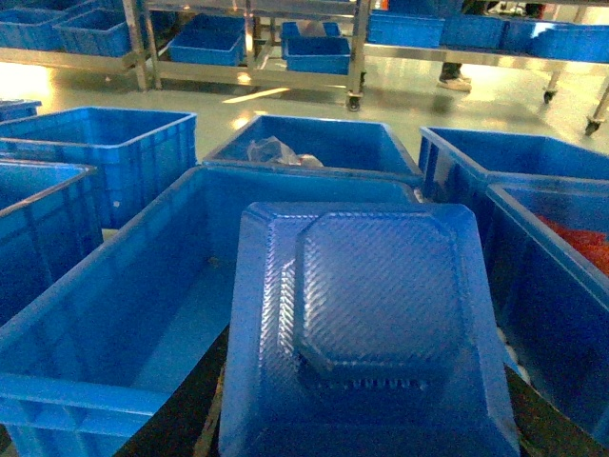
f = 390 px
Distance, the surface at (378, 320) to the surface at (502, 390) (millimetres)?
24
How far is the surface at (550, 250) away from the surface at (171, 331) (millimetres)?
446
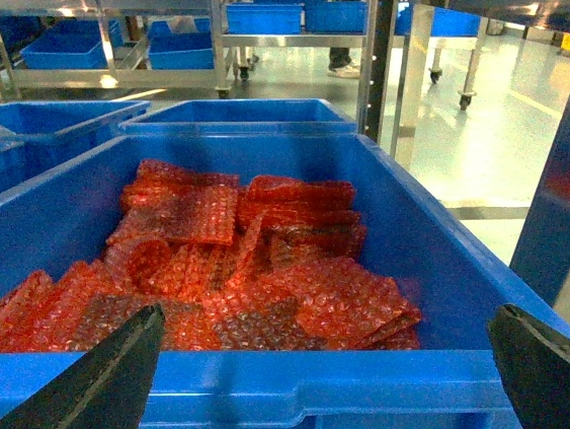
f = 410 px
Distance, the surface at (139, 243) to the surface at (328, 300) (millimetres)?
193
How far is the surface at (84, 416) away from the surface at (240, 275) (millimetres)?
292
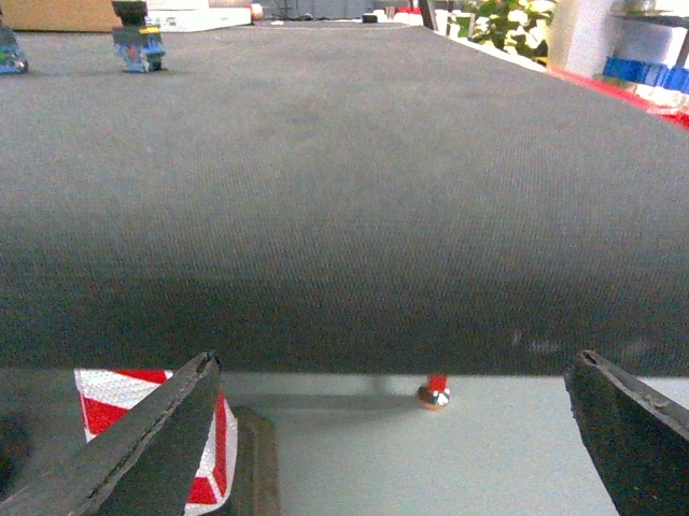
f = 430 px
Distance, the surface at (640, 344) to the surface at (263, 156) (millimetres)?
179
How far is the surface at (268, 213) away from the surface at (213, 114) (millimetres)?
146
